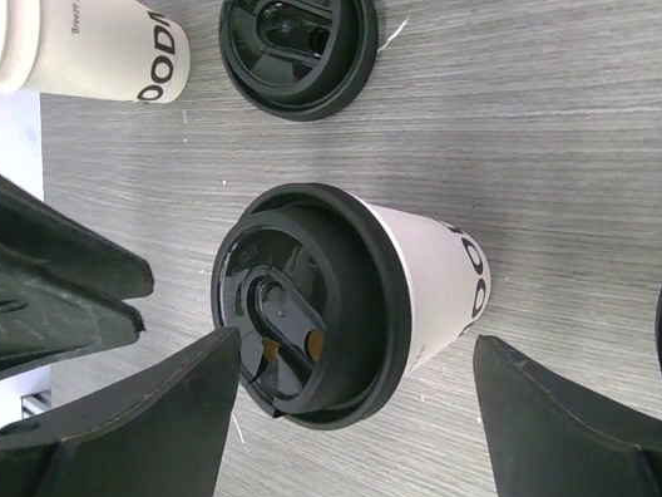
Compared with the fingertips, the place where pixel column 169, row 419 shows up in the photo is lower.
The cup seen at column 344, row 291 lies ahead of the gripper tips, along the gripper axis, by 1.3 centimeters.
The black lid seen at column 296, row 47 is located 18.9 centimeters from the end effector's fingertips.
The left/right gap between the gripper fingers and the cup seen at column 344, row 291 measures 0.3 centimeters to the left.
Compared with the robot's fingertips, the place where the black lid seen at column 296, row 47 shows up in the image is higher.
